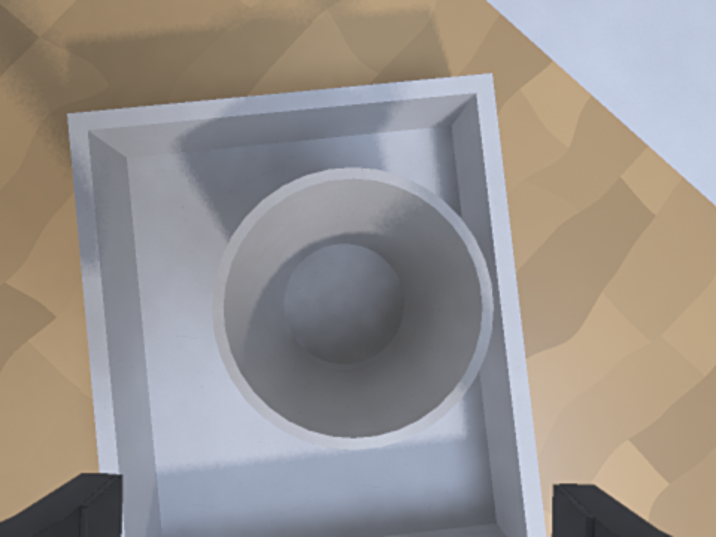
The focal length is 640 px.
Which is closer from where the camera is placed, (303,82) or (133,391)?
(133,391)

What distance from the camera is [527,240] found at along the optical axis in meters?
0.261

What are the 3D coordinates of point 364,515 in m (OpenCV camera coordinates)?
(0.003, 0.096, 0.250)

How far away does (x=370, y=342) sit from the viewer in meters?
0.249

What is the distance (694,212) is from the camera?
0.870 feet

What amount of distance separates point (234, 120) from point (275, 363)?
8.3cm

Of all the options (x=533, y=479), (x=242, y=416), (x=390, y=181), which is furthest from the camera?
(x=242, y=416)

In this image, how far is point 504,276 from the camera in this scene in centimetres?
21.4

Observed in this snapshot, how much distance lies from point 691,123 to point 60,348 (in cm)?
27.1

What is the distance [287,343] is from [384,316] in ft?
0.134

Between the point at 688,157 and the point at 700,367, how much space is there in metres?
0.086

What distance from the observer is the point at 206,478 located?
24.7 centimetres

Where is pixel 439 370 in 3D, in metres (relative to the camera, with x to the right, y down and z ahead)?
(0.024, 0.030, 0.189)

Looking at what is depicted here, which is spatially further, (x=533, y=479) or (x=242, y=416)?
(x=242, y=416)

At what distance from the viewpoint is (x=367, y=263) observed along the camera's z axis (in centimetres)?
25.0

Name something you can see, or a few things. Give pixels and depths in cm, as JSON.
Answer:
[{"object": "cup", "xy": [352, 308], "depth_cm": 24.9}, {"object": "tray", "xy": [164, 348], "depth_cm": 24.8}]

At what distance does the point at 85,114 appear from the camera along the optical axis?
0.209 m

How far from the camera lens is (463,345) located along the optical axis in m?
0.182
